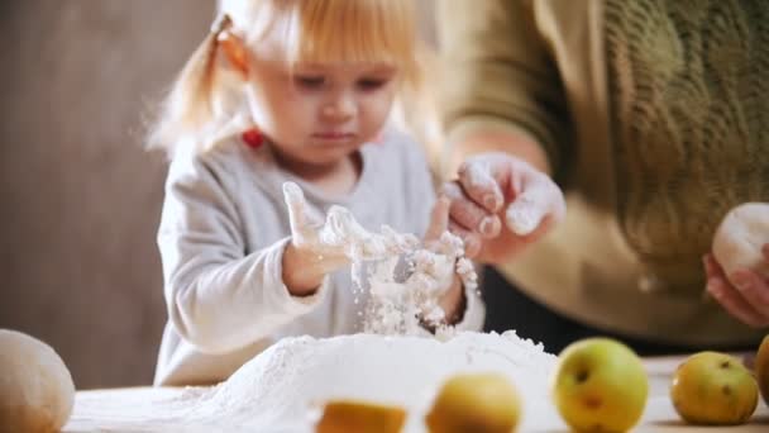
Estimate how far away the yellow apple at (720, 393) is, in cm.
124.8
